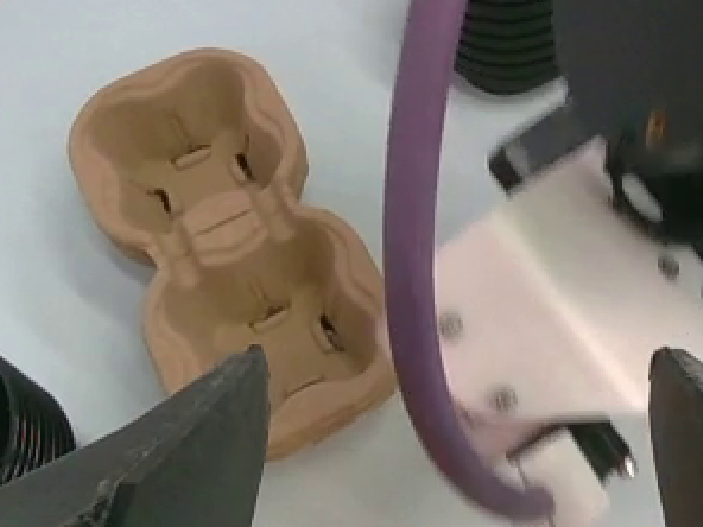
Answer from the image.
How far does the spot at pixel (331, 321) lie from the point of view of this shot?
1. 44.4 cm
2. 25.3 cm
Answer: 1
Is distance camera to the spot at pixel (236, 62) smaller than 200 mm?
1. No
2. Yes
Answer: 1
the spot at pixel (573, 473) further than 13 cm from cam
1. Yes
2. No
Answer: 1
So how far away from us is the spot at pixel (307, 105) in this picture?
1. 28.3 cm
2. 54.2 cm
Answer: 2
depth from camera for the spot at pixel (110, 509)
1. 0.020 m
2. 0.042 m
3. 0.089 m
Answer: 3
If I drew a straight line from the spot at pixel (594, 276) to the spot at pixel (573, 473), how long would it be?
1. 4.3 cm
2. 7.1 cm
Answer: 1
